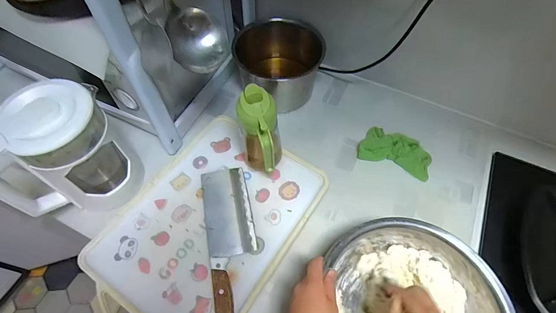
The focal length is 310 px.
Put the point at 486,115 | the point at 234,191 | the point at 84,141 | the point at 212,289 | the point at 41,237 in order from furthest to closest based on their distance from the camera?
the point at 41,237, the point at 486,115, the point at 234,191, the point at 212,289, the point at 84,141

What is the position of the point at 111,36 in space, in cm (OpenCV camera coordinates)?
(-21.7, -15.7, 40.9)

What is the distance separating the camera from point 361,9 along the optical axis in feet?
2.38

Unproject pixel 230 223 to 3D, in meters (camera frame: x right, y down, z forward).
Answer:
(-0.085, 0.119, 0.558)

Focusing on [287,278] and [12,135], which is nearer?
[12,135]

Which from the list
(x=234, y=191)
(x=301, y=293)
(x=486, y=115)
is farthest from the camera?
(x=486, y=115)

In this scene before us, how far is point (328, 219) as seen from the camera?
0.58 metres

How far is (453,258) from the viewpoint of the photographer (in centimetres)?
50.1

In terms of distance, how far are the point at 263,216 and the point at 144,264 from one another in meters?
0.21

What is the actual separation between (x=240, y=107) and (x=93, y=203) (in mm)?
342

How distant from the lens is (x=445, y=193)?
62.4 cm

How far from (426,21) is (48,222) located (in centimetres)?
135.8

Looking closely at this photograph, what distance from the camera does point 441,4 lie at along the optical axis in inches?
31.36

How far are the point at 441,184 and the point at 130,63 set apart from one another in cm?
60.2

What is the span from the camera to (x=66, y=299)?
122.8 centimetres

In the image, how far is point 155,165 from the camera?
2.107 ft

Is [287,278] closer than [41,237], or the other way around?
[287,278]

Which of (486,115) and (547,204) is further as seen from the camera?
(486,115)

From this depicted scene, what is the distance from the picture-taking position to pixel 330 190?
606mm

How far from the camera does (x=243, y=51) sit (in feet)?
2.22

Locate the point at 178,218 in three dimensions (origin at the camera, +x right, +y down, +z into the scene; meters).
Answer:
(-0.180, 0.112, 0.568)

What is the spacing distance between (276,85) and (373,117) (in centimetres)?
23.2

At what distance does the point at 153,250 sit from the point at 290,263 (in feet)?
0.77
